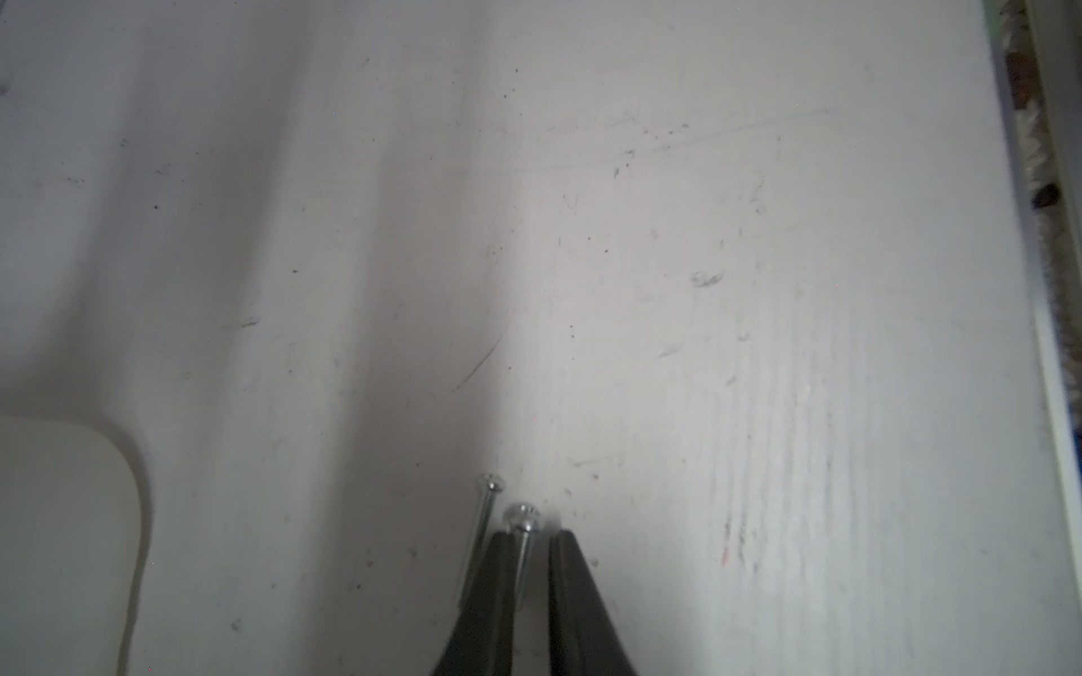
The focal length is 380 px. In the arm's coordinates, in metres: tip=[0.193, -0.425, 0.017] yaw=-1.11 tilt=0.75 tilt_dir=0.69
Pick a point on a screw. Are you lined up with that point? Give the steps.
Screw: pixel (490, 484)
Where the gripper would land if lowered straight down: (541, 536)
Error right in the image: about -0.014 m
Error up in the image: about 0.012 m
Image right, in the arm's axes = (cos(yaw), sin(yaw)) = (cos(-1.11), sin(-1.11)) = (0.445, -0.896)
Image up, in the arm's axes = (-sin(yaw), cos(yaw)) = (0.896, 0.445)
Move = error right * image right + error up * image up = -0.014 * (0.445, -0.896) + 0.012 * (0.896, 0.445) = (0.005, 0.018) m
Goal = tip + move = (0.193, -0.425) + (0.005, 0.018) = (0.198, -0.407) m
Length of the move = sqrt(0.005^2 + 0.018^2) = 0.019 m
Lined up (within 0.02 m)? 0.019 < 0.02, so yes
